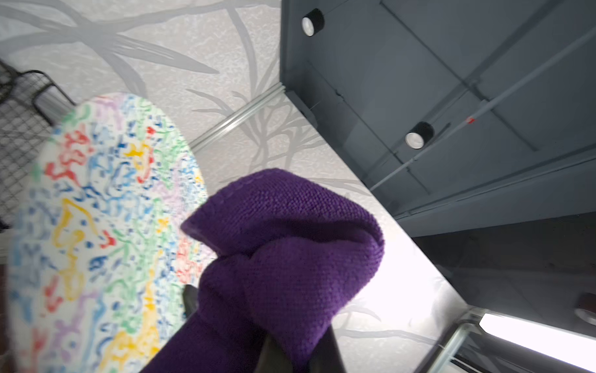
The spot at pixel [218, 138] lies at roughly 82.4 cm from the camera.
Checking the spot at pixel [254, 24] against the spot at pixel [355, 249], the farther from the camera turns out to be the spot at pixel [254, 24].
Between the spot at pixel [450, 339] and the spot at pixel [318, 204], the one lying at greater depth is the spot at pixel [450, 339].
